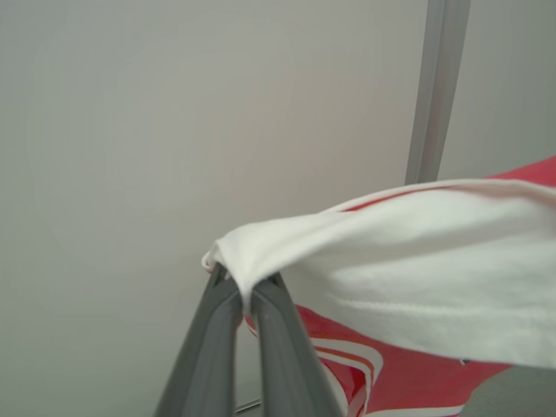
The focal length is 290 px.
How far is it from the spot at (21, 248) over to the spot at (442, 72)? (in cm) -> around 56.0 centimetres
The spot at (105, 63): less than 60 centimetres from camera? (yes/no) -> yes
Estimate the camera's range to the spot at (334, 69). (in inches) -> around 13.0 inches
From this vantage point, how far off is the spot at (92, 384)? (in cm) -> around 42.0 centimetres
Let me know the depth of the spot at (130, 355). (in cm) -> around 42.0 centimetres
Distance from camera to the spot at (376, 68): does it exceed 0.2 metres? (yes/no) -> yes
